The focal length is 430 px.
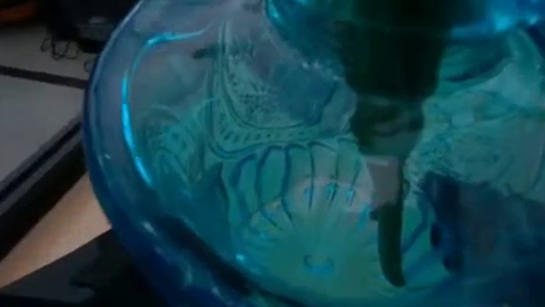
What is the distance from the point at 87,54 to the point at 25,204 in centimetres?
209.2

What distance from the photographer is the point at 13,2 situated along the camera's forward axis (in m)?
2.200

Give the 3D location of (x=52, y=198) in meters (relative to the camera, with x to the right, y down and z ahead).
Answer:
(-0.117, 0.024, 0.233)

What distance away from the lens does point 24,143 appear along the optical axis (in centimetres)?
160.6

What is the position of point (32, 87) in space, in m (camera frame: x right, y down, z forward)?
(-1.051, -0.290, 1.897)

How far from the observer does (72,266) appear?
6.6 centimetres

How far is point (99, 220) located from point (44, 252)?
0.028m

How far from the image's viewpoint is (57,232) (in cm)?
21.9

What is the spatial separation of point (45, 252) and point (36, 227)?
0.065 feet

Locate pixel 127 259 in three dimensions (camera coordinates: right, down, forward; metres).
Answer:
(-0.023, 0.017, 0.070)

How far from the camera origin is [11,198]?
216 mm

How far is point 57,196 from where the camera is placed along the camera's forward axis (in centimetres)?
23.5

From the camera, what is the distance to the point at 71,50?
2.141 metres

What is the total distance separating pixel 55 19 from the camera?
2125 millimetres

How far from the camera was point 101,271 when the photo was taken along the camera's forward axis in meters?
0.064
